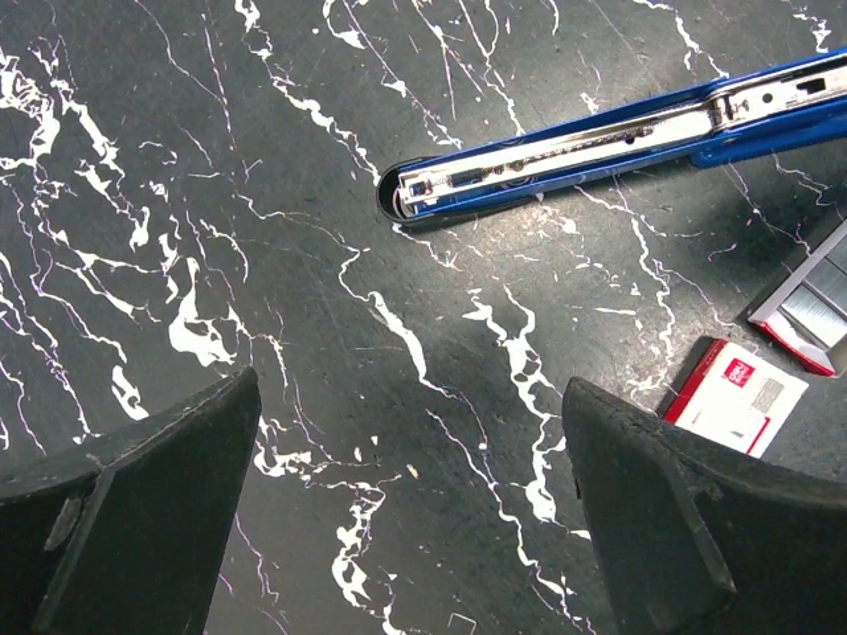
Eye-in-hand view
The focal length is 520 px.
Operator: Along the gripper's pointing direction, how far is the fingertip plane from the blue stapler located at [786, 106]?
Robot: 110 millimetres.
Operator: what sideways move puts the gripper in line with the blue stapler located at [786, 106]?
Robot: Right: 145 millimetres.
